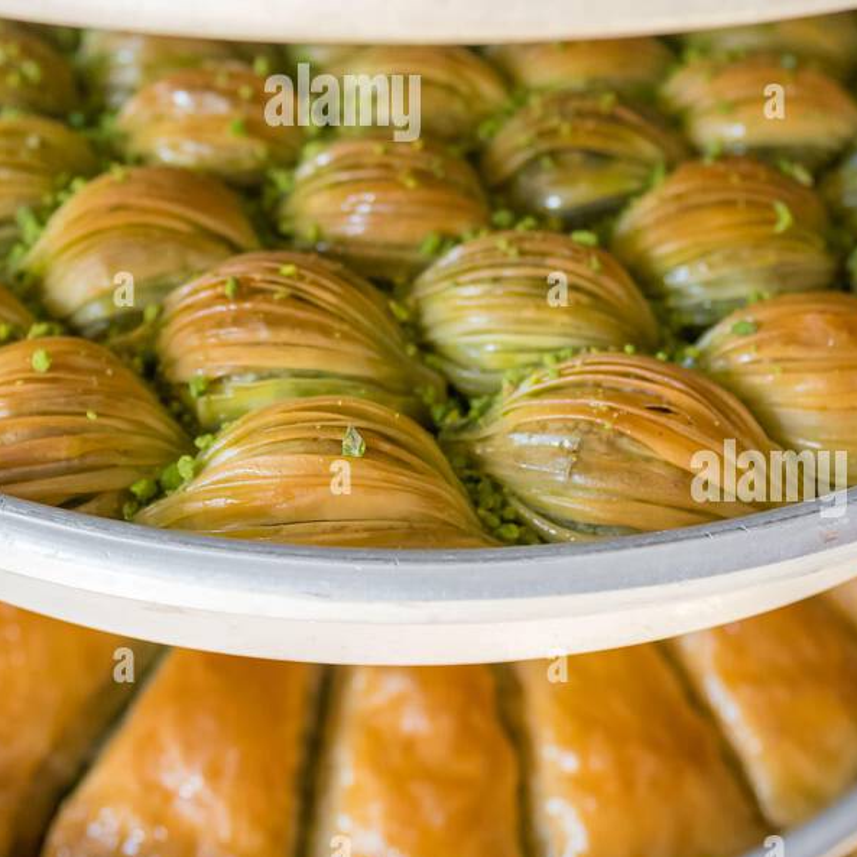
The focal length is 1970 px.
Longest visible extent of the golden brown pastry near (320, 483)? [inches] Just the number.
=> 2.7
